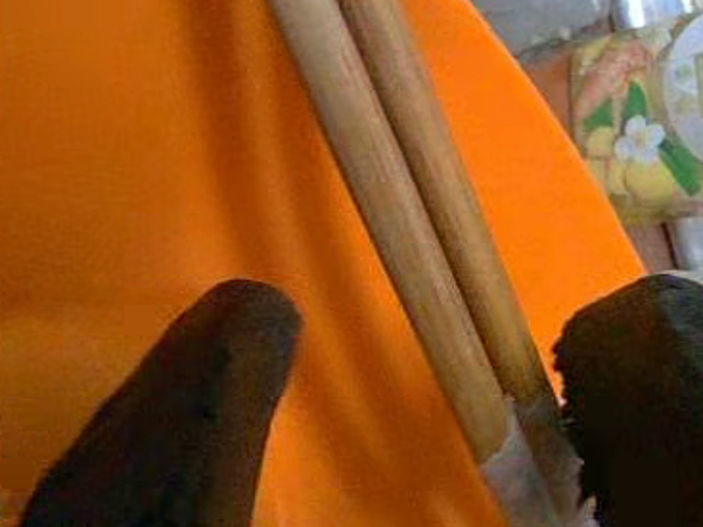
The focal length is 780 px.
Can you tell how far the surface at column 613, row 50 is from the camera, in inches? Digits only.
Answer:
12
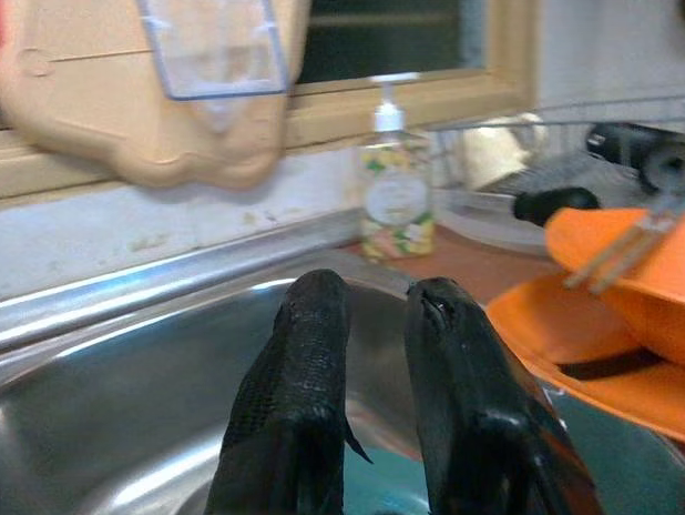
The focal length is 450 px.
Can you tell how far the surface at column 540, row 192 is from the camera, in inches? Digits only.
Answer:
17
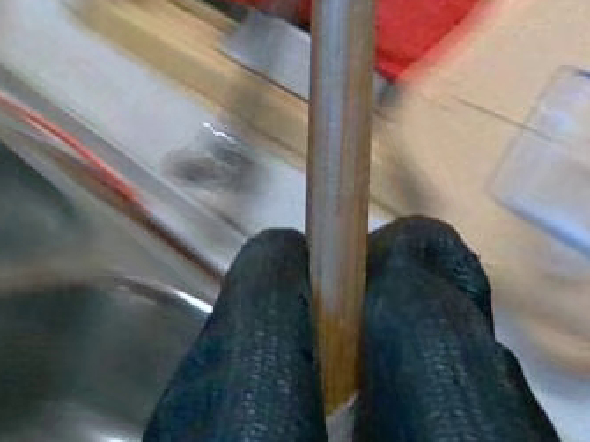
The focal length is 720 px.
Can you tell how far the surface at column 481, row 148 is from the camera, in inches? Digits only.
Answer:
21
